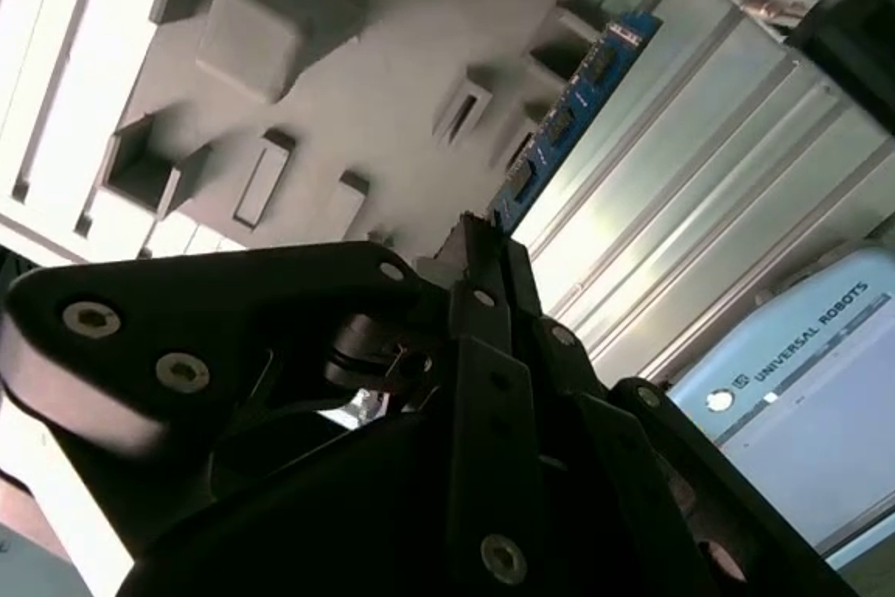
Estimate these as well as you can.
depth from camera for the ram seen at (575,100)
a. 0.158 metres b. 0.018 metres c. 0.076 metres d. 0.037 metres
a.

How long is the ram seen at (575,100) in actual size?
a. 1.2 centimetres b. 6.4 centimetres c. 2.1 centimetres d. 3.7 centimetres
b.

